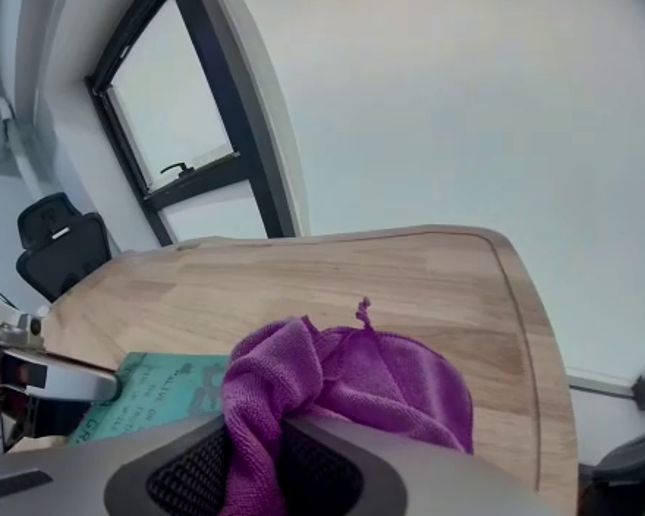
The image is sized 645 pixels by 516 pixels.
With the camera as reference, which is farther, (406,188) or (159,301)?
(406,188)

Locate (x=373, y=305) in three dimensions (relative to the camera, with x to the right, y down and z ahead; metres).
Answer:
(0.052, 0.047, 0.226)

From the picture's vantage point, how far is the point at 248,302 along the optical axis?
0.846 feet

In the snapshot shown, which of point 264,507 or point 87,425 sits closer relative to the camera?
point 264,507

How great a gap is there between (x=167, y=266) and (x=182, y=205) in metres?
0.704

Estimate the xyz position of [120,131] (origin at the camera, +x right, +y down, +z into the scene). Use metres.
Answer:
(-0.994, -0.749, 0.833)

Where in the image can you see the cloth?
[349,378]

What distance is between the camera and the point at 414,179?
0.624 metres

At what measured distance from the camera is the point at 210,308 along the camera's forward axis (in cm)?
25.7

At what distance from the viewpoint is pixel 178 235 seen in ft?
3.631

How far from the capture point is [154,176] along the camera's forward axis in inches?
38.56

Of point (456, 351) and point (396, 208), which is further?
point (396, 208)

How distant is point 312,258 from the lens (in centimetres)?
32.8

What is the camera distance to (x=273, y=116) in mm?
678

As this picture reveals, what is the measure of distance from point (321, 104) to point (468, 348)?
687 mm

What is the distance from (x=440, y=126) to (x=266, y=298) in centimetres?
59.1

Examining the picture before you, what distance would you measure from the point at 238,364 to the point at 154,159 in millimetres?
1288

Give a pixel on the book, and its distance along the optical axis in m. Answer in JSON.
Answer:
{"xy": [159, 392], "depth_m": 0.113}

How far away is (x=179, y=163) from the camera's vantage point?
0.878 meters
